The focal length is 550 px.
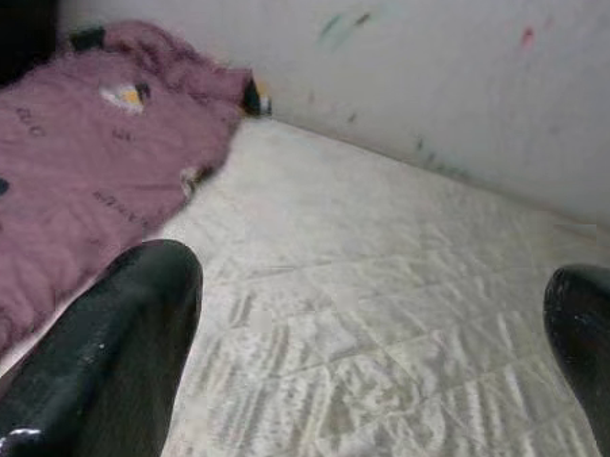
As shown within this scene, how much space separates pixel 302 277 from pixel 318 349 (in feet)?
0.510

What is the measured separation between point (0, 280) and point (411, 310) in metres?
0.545

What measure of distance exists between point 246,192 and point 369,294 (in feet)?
1.075

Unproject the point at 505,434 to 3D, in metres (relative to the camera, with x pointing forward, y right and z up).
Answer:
(0.650, 0.245, -0.253)

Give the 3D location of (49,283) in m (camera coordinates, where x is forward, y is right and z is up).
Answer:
(0.652, -0.294, -0.064)

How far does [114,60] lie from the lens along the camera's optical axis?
1.290m

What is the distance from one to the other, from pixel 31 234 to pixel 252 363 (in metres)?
0.329

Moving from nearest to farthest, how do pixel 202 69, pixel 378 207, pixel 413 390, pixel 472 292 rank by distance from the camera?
pixel 413 390, pixel 472 292, pixel 378 207, pixel 202 69

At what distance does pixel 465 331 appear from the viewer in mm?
821

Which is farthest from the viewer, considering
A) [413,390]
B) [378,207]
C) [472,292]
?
[378,207]

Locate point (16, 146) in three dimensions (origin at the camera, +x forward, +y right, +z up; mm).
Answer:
(911, -458, 130)

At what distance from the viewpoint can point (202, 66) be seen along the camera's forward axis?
1.356 metres

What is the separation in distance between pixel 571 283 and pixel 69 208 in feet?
2.622

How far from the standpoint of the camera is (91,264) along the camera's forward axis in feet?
2.348

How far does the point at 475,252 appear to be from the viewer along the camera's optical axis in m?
1.075

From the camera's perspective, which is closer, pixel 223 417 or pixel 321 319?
pixel 223 417

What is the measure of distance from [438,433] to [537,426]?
0.152 meters

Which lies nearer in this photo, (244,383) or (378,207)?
(244,383)

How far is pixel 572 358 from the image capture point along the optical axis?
0.091m

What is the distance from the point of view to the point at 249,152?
120.3 centimetres

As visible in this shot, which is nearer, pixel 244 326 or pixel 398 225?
pixel 244 326

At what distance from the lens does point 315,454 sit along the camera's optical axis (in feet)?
1.821

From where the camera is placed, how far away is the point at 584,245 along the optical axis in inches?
50.26
